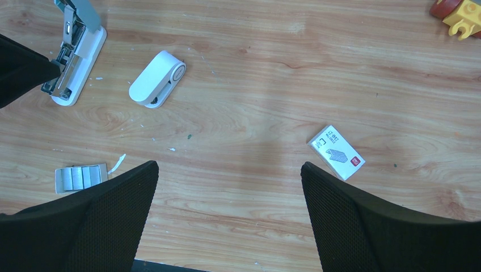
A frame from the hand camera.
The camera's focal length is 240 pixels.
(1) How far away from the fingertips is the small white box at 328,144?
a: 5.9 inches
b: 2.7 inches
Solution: a: 5.9 inches
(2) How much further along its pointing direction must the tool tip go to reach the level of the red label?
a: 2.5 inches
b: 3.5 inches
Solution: a: 2.5 inches
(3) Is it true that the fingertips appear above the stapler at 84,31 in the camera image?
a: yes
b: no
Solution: b: no
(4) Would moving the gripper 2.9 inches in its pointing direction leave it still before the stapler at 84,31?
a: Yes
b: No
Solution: a: Yes
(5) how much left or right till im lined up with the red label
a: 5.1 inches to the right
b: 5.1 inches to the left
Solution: a: 5.1 inches to the right
